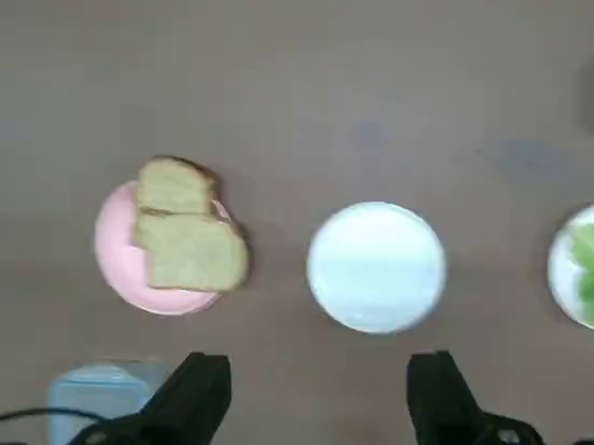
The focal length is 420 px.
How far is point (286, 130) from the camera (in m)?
0.585
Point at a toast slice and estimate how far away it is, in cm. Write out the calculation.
Location: (195, 251)
Edge pixels: (147, 252), (248, 254)
Size in the image = sqrt((248 - 147)**2 + (254 - 252)**2) = 101 px
Physical size ~ 14.1 cm
Depth = focal length * physical size / size in the image = 420 * 14.1 / 101 = 58.6 cm
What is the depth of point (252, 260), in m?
0.608
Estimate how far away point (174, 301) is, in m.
0.595
